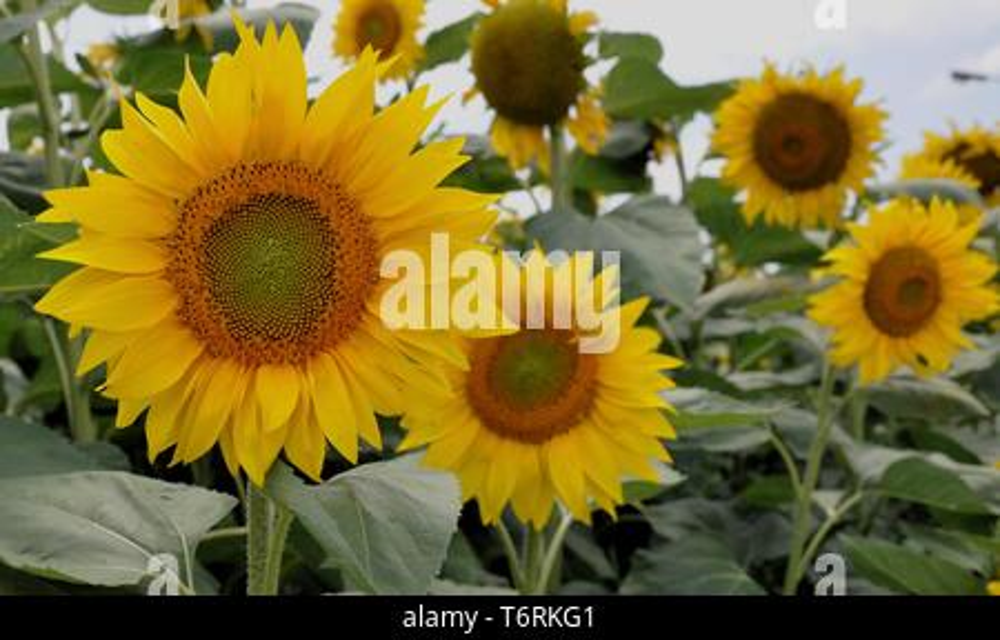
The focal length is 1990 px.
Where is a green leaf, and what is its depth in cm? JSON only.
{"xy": [378, 521], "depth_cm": 102.7}
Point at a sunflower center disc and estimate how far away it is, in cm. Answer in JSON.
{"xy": [272, 263], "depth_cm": 106.6}
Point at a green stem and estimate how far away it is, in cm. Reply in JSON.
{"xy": [810, 481], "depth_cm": 181.4}
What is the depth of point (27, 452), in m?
1.193
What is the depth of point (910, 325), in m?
1.922
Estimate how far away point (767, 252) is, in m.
2.340
